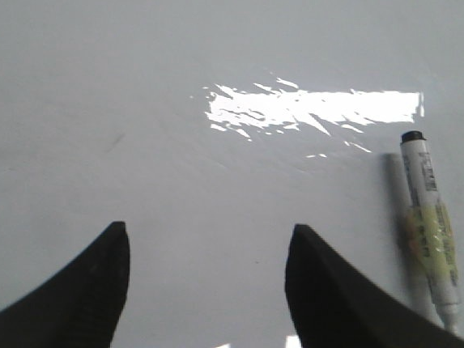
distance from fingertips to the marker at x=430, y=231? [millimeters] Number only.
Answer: 185
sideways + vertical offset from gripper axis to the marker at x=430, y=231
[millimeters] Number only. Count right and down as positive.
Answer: 134, 66
